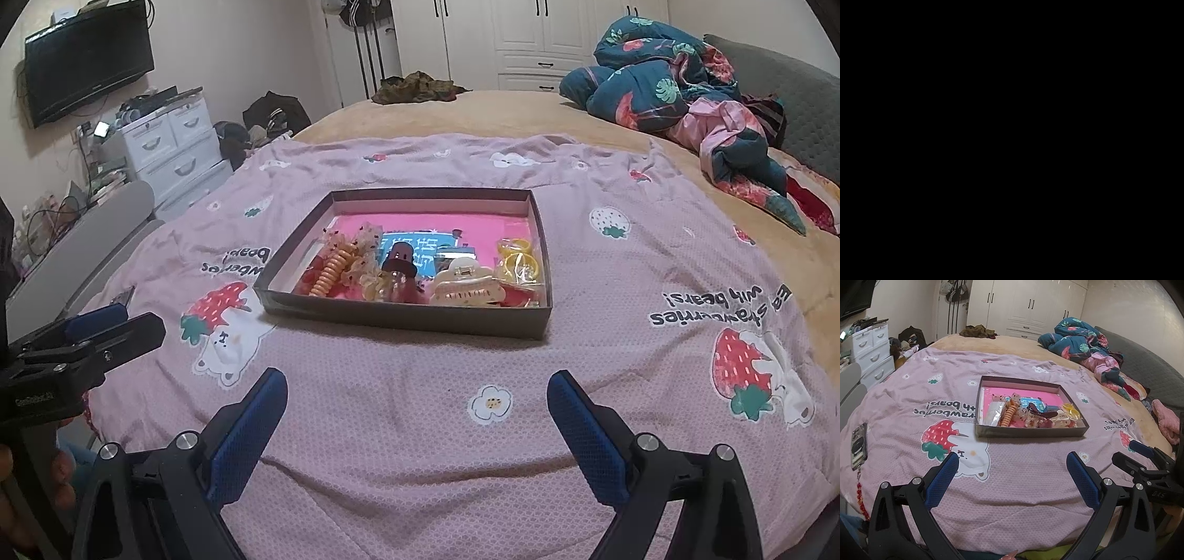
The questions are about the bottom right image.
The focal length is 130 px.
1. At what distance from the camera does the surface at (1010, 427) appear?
27.6 centimeters.
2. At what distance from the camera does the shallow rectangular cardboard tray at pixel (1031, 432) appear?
29.2 centimeters.
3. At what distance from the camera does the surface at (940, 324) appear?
228.5 centimeters.
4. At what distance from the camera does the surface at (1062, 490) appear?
21.3 centimeters.
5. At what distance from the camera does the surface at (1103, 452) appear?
29.8 centimeters.
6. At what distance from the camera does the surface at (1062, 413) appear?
35.1 centimeters.
